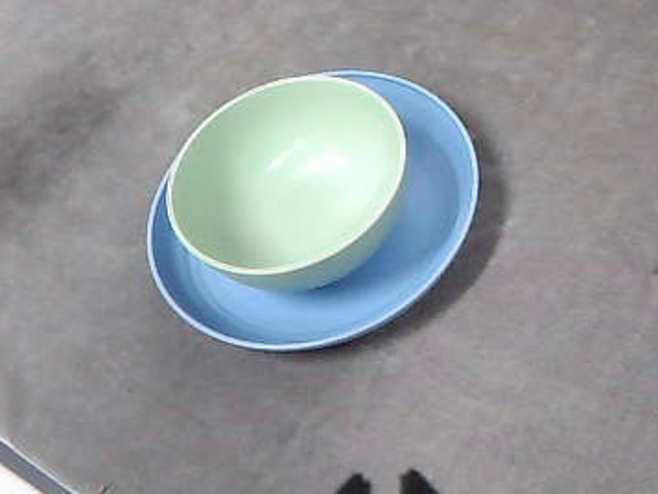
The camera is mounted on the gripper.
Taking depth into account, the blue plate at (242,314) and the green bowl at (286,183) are 0.088 m apart.
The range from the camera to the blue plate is 0.472 m.
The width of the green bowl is 0.130 m.
